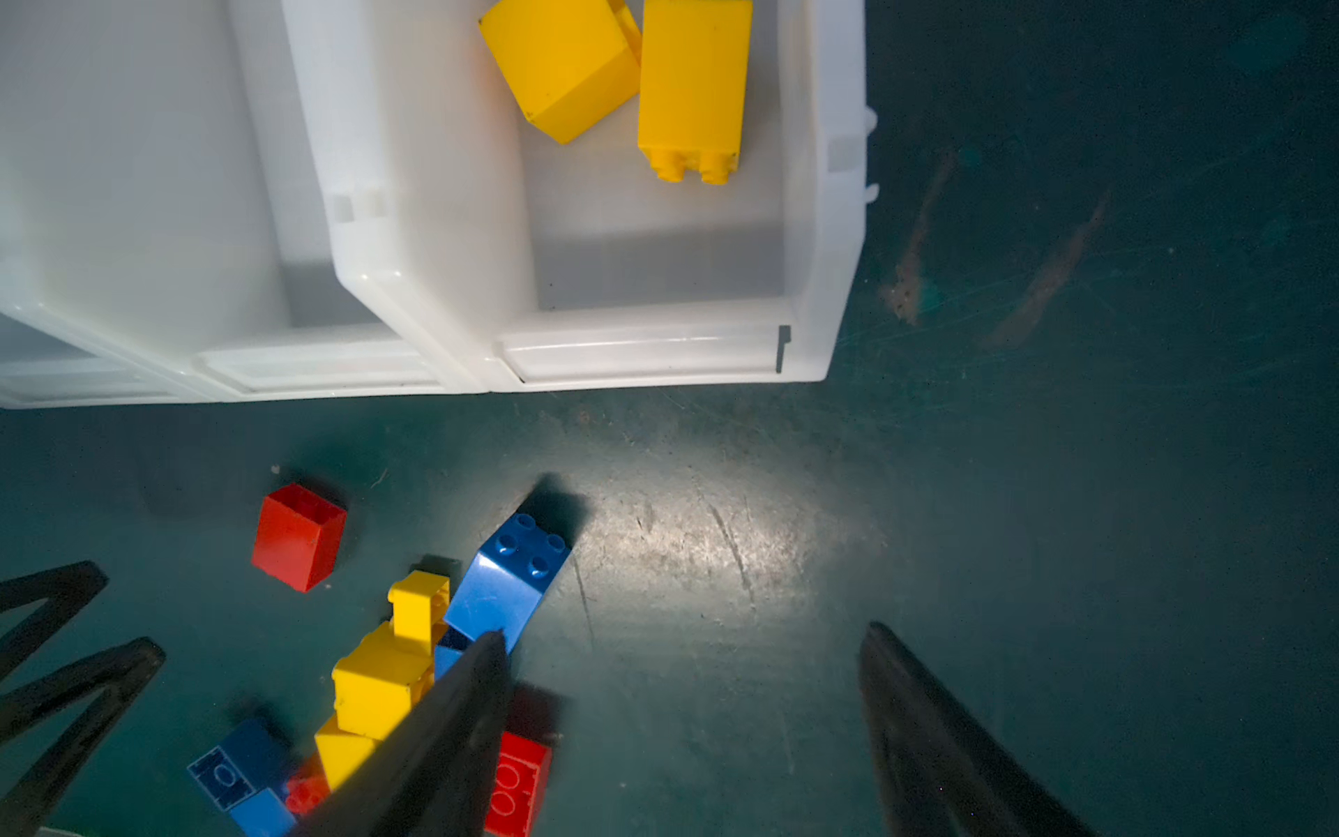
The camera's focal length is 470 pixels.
the blue brick at x=523, y=556, width
A: 51 millimeters
B: 31 millimeters
Answer: B
What's the straight distance from the small red lego at x=300, y=530 over to the blue brick at x=523, y=556?
A: 54 millimeters
B: 117 millimeters
Answer: B
